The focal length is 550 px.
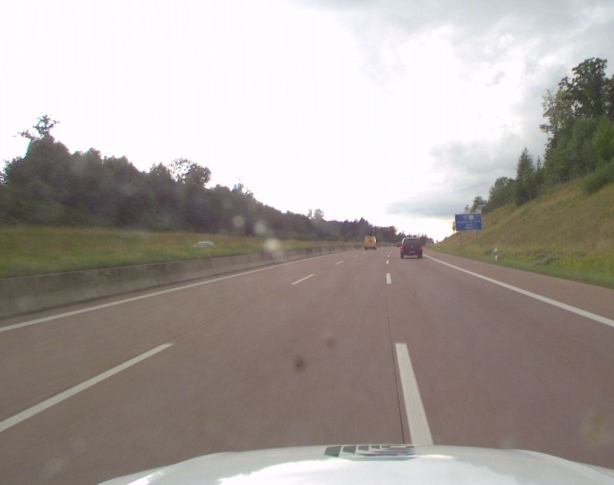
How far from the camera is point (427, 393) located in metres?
5.42

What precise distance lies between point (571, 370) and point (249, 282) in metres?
16.1

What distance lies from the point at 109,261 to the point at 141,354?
10494mm

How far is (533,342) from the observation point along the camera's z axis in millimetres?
7843

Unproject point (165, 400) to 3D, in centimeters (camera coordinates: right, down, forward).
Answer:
(-131, 148, 542)

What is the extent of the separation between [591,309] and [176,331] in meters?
8.36

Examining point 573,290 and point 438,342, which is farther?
point 573,290

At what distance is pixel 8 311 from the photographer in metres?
12.3

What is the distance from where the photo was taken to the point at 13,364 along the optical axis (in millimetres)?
7358

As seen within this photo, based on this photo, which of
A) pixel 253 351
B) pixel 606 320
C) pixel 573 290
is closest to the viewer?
pixel 253 351

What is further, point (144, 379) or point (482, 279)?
point (482, 279)

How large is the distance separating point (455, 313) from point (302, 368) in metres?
5.57

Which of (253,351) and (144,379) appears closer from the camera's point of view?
(144,379)

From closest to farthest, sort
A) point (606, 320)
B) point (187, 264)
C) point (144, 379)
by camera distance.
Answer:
point (144, 379) → point (606, 320) → point (187, 264)

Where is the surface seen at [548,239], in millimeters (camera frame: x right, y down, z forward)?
(19323, -208, 41927)

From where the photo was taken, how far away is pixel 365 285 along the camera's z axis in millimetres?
18825

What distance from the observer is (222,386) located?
5.95 metres

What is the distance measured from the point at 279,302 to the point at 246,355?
6582 millimetres

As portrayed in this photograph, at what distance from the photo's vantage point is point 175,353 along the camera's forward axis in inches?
307

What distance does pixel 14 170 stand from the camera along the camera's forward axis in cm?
8291

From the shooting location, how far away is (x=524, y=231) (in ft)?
182

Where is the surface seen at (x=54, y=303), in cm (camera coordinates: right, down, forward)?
(-595, 145, 1393)

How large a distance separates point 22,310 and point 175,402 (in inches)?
352
